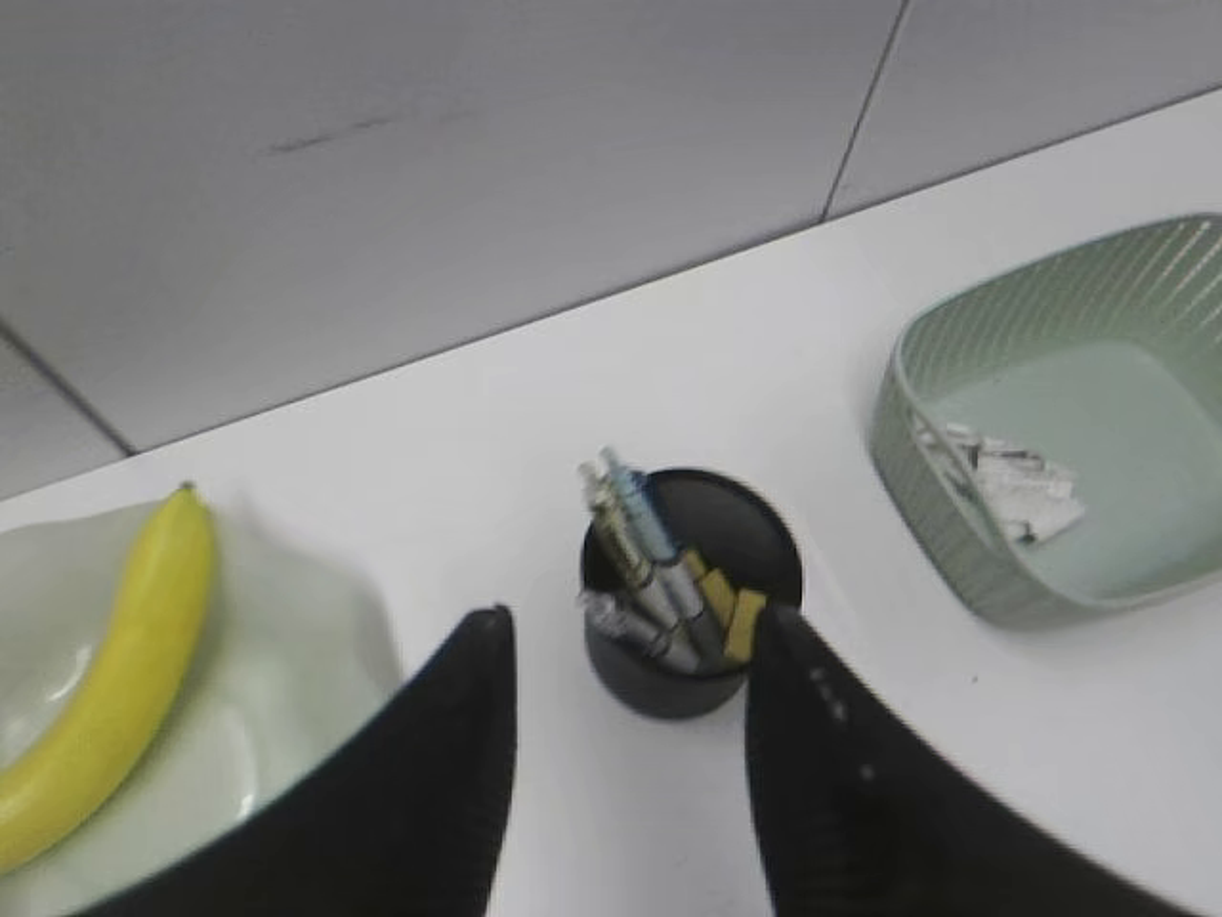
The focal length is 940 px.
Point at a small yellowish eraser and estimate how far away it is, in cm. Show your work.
Position in the image: (715, 587)
Edges: (707, 573), (733, 618)
Apparent size = sqrt((733 - 707)^2 + (618 - 573)^2) = 52 px
Actual size ≈ 2.1 cm
Distance = focal length * actual size / apparent size = 940 * 2.1 / 52 = 38.0 cm
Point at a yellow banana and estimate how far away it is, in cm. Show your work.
Position in the image: (58, 784)
Edges: (86, 674), (163, 719)
Apparent size = sqrt((163 - 86)^2 + (719 - 674)^2) = 89 px
Actual size ≈ 3.5 cm
Distance = focal length * actual size / apparent size = 940 * 3.5 / 89 = 37.0 cm
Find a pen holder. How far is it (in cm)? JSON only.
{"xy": [711, 514], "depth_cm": 37.0}
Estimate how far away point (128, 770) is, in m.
0.38
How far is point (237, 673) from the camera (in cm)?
41.4
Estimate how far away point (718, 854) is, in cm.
39.1
